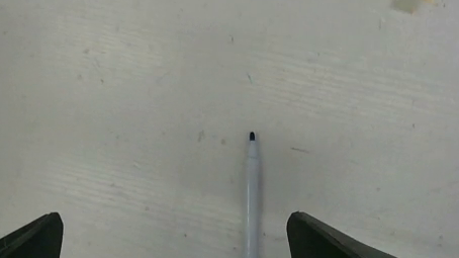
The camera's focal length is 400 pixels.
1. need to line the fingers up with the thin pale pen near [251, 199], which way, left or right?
Right.
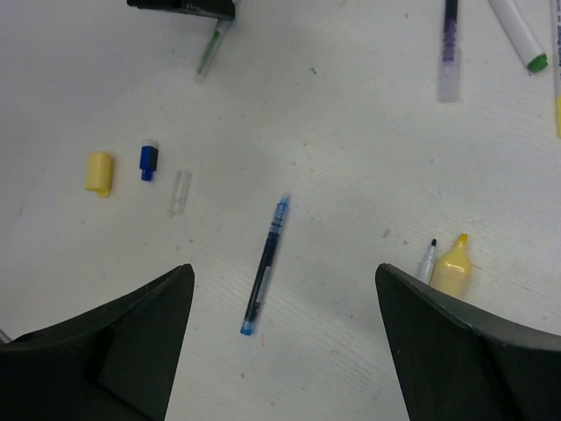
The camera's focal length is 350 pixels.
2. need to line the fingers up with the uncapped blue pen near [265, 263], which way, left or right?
Left.
